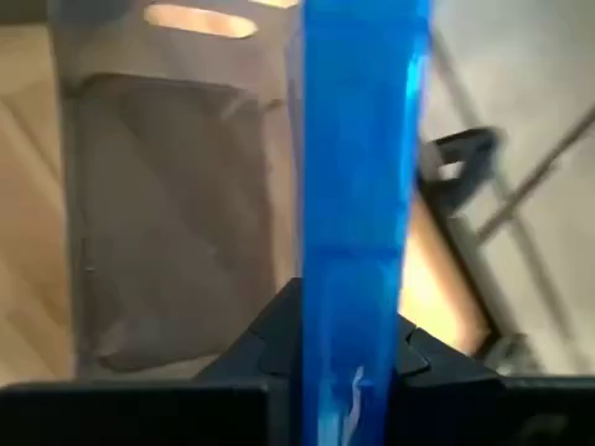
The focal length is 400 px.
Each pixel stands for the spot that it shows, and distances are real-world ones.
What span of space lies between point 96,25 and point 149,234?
4.93 inches

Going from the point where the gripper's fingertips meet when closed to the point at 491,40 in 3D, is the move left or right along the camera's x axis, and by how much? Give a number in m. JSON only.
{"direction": "right", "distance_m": 0.884}

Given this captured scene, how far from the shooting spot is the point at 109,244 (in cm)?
22.3

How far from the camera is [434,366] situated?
0.200 ft

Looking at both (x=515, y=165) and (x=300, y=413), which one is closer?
(x=300, y=413)

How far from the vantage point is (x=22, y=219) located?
0.205 m

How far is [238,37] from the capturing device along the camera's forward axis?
270 millimetres

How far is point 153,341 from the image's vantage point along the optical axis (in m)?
0.231

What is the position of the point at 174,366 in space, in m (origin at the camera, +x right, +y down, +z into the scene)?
(-0.073, 0.085, 0.234)

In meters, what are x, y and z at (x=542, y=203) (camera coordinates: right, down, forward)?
(1.188, -0.094, 1.978)

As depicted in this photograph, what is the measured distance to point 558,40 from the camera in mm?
2160

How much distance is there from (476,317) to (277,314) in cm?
33.8

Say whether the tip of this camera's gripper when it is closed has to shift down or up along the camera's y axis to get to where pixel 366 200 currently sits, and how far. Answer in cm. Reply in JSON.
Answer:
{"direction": "up", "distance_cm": 2.2}

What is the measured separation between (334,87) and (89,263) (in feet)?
0.687

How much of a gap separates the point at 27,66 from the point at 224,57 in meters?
0.114

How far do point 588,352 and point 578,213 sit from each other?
2.338 ft

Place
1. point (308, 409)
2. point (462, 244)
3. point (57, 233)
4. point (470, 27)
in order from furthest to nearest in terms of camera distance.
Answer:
point (470, 27) → point (462, 244) → point (57, 233) → point (308, 409)

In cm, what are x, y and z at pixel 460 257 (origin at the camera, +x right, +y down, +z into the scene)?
(14.2, 3.0, 35.6)

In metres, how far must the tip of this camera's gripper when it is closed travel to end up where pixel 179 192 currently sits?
0.160

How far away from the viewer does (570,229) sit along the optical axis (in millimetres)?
2081

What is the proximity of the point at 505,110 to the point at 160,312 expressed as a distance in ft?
6.646

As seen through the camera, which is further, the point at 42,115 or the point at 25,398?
the point at 42,115

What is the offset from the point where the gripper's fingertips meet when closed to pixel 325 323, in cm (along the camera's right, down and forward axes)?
(-0.3, -0.4, -5.1)

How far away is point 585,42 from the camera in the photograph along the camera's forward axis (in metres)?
2.310

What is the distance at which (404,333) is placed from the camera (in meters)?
0.073

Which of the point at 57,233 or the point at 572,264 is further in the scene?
the point at 572,264

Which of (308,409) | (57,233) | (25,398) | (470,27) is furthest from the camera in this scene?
(470,27)
